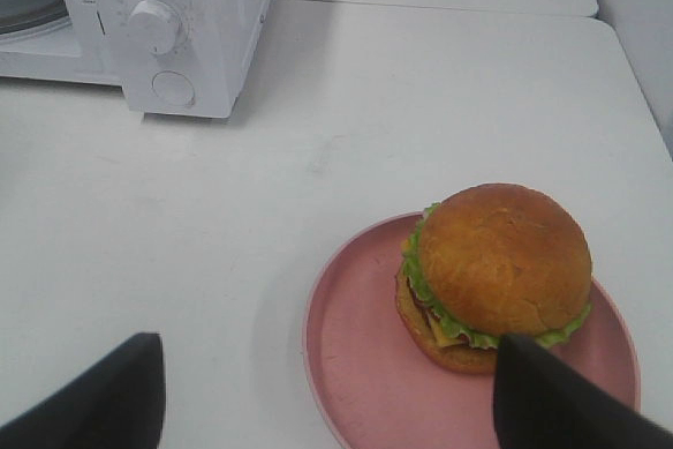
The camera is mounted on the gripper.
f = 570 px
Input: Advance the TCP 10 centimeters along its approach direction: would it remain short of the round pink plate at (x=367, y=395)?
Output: yes
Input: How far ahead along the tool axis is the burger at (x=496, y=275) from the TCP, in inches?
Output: 7.1
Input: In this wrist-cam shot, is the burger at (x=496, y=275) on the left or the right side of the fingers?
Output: right
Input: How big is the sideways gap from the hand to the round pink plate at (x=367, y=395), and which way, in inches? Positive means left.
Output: -1.0
